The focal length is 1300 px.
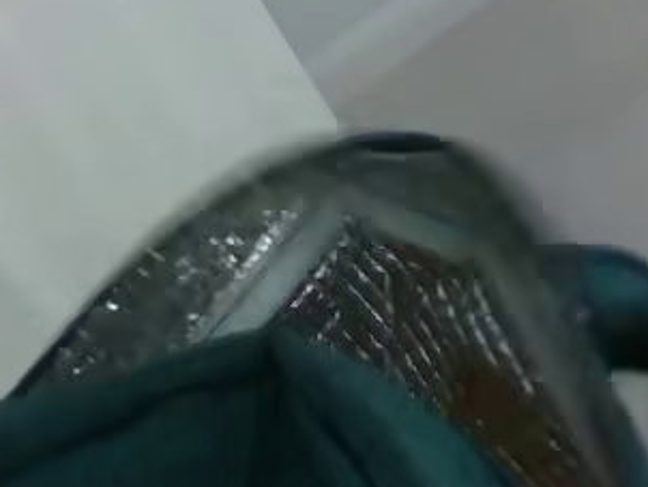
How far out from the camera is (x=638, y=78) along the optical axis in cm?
149.6

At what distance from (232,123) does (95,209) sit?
193 millimetres

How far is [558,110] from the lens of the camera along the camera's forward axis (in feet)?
4.98

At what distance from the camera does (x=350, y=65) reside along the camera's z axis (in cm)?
142.6

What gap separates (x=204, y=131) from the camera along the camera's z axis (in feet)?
2.19

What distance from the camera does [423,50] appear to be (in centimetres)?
153.6

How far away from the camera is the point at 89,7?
0.63 meters

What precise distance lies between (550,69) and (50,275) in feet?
3.67

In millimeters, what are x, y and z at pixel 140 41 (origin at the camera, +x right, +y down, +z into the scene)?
(-92, -102, 660)

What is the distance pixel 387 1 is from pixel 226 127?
59.1 centimetres

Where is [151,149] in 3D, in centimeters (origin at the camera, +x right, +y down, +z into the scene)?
(-7.9, -4.4, 60.1)

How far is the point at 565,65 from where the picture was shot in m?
1.51

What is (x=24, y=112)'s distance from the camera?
1.701 ft

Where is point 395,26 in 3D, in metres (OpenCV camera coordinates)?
(0.072, -0.221, 1.369)

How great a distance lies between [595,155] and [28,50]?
106.1 centimetres

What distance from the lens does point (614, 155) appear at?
1519 millimetres

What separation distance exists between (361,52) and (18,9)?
856mm
